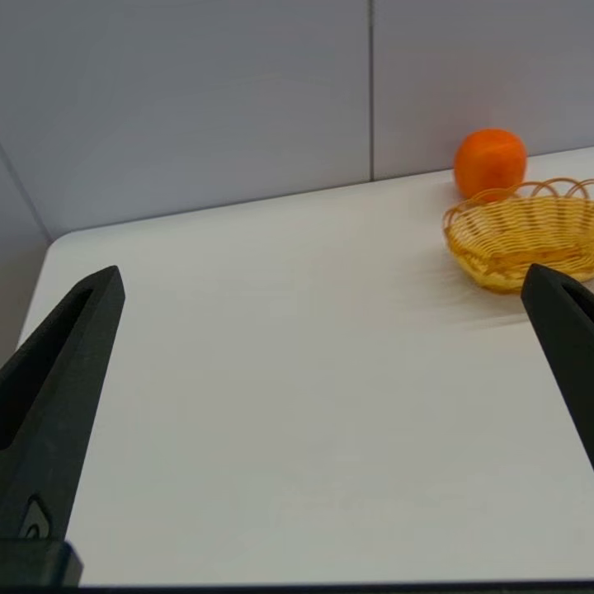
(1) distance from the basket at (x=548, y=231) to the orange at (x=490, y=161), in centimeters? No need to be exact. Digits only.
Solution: 9
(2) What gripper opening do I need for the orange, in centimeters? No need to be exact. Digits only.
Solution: 7
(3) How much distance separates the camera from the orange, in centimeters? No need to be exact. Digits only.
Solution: 54
